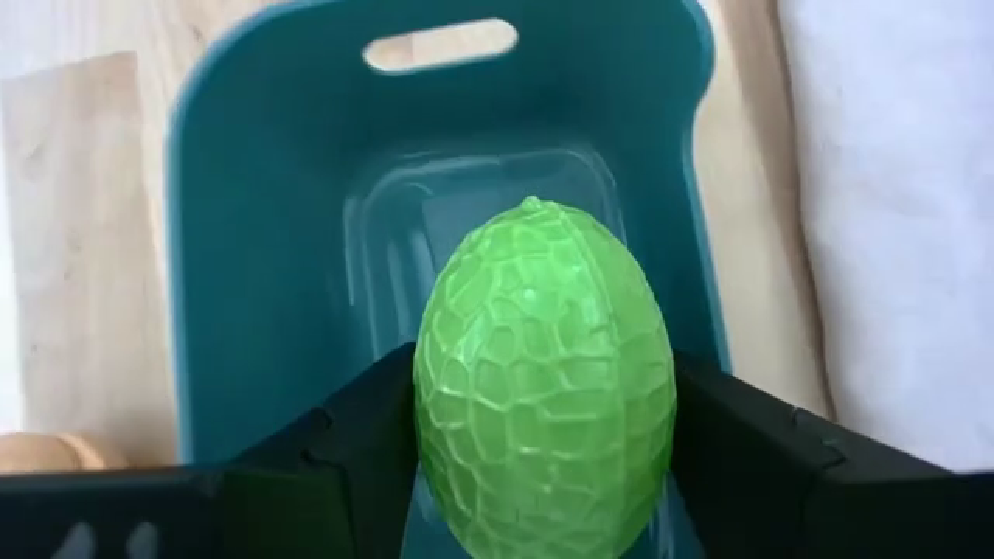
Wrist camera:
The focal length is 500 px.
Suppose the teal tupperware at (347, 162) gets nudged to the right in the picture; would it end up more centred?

Yes.

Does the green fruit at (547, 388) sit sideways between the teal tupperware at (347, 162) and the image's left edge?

No.

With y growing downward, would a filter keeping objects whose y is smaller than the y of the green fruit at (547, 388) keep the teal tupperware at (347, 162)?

Yes.

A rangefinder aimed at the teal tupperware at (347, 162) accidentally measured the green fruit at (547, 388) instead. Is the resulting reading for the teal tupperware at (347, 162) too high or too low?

Too low.

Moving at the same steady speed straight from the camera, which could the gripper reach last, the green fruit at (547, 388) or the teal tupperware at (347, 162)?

The teal tupperware.

